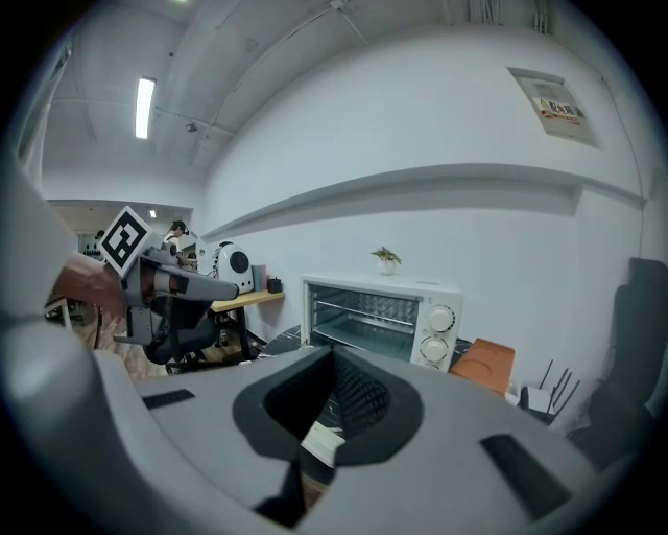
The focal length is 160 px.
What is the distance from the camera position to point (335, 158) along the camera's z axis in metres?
0.83

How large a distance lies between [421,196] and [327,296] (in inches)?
27.60

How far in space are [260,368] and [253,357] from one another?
177.4cm

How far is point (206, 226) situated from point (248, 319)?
2.05m

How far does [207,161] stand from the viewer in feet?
7.98

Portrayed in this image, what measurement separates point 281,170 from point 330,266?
34.72 inches

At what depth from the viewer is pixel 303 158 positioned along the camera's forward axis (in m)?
0.98

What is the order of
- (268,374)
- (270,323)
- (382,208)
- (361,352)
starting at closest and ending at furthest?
(268,374), (361,352), (382,208), (270,323)

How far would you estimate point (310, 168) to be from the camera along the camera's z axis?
94.0 centimetres

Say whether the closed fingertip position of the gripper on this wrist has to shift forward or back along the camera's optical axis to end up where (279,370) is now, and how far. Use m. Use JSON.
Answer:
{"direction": "back", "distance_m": 0.036}

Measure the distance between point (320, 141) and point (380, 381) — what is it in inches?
48.55

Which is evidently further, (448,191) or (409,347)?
(448,191)

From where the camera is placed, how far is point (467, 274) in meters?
0.63

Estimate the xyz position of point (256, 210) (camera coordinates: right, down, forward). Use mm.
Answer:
(-758, -541, 1324)

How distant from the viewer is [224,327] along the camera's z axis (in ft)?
5.82

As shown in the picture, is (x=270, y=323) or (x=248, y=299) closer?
(x=248, y=299)

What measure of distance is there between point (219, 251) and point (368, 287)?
4.171ft

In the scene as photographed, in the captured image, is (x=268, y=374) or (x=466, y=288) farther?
(x=466, y=288)

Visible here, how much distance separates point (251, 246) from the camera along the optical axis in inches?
65.28

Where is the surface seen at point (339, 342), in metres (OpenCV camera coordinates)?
(0.007, 0.213, 0.428)

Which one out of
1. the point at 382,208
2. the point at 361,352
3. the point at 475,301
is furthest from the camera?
the point at 382,208

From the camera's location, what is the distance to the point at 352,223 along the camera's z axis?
96.2 centimetres

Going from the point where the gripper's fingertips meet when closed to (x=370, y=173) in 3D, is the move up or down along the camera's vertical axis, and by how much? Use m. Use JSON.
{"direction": "up", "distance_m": 0.535}

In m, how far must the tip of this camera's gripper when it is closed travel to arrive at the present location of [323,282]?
0.32

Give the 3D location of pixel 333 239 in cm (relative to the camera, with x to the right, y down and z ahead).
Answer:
(-2.6, -19.2, 104.0)

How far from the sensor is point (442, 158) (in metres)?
0.53

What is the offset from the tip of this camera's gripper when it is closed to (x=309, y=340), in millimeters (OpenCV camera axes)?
(-84, 180, 373)
